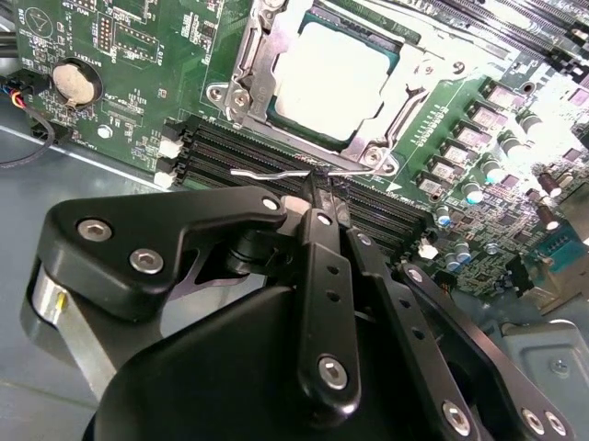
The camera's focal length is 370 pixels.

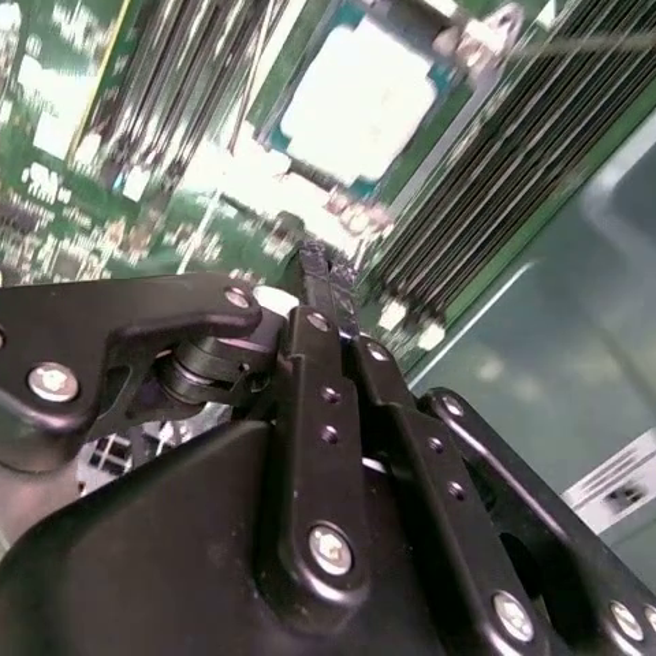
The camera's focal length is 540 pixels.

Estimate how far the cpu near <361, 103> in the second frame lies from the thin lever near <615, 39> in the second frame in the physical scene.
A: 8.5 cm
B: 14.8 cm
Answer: A
